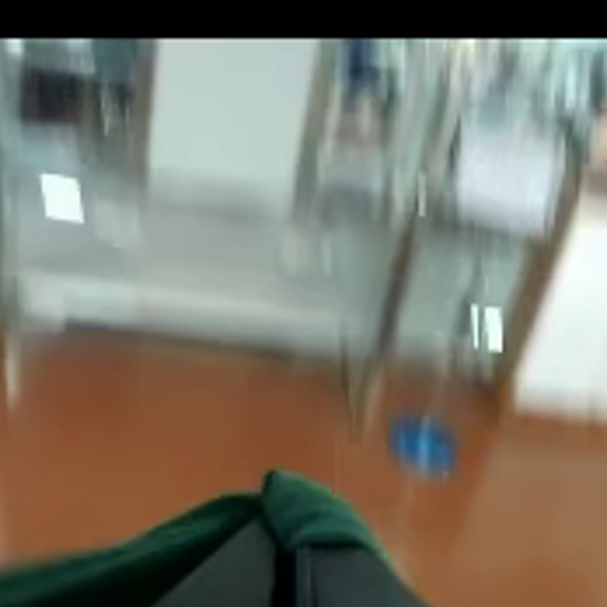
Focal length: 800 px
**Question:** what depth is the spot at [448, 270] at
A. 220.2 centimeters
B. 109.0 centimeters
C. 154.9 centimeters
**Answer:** C. 154.9 centimeters

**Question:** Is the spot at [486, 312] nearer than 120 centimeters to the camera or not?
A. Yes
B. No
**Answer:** B. No

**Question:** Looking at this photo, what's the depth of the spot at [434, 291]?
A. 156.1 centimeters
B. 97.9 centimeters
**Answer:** A. 156.1 centimeters

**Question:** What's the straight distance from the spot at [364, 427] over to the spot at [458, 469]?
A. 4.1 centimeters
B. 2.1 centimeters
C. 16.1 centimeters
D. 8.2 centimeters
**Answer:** C. 16.1 centimeters

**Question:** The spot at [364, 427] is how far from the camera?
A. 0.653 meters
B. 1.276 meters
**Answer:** B. 1.276 meters

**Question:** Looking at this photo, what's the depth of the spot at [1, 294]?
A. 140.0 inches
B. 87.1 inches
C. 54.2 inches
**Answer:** C. 54.2 inches

